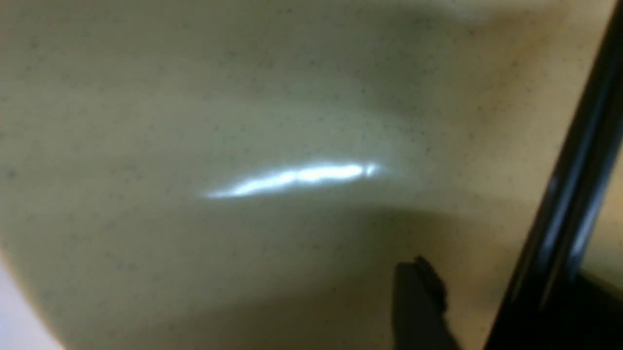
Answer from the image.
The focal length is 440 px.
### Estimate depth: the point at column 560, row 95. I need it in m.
0.135 m

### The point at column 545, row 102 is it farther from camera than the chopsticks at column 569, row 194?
Yes

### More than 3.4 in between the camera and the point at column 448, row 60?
Yes

